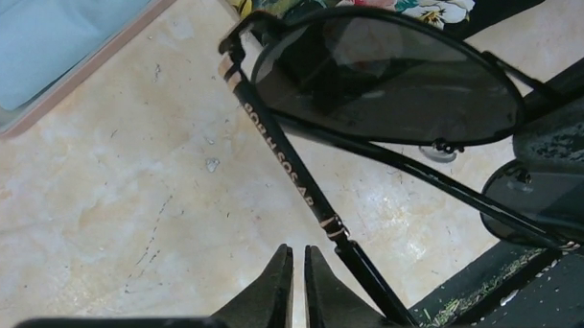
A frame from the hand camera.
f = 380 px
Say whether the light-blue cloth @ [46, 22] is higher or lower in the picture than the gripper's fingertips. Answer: In the picture, the light-blue cloth @ [46, 22] appears higher than the gripper's fingertips.
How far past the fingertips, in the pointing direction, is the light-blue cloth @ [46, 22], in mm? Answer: The light-blue cloth @ [46, 22] is 136 millimetres ahead.
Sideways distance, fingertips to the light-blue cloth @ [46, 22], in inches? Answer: It's 5.8 inches to the left.
